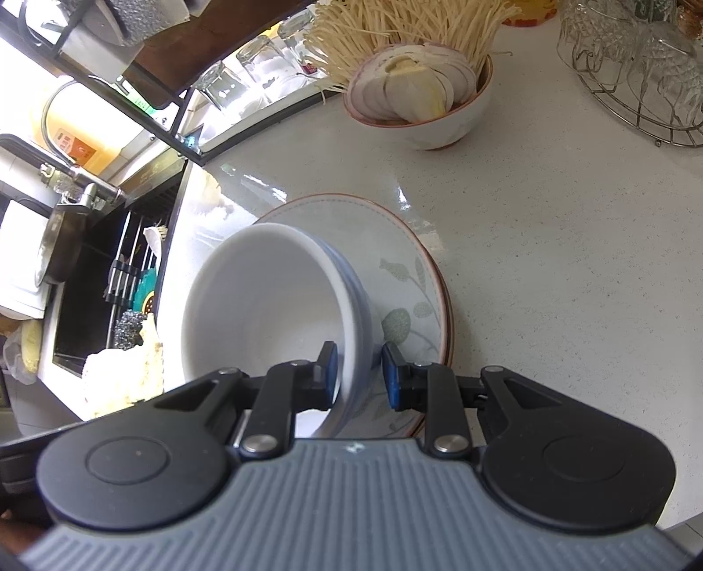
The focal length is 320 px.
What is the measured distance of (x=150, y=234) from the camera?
1.703 ft

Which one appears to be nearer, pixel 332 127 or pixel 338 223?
pixel 338 223

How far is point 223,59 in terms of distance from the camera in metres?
0.350

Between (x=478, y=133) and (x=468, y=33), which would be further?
(x=478, y=133)

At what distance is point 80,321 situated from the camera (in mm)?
700

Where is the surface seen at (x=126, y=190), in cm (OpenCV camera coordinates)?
(-51.4, -17.8, 58.4)

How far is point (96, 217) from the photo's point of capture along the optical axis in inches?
25.83

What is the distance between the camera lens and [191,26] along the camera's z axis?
290 mm

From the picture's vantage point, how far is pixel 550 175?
0.206 meters

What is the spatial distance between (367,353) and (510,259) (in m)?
0.134

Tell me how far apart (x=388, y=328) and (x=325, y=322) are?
4.4 cm

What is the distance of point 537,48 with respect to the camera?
0.244 m

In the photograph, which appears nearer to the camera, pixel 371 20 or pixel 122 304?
pixel 371 20

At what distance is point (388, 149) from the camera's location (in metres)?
0.280

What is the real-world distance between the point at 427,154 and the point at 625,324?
20.4 cm

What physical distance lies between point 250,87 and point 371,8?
269mm

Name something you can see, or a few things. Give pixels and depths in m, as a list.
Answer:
- sink [88, 281]: 0.754 m

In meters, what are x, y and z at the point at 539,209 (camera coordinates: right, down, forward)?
(0.131, -0.044, 0.204)
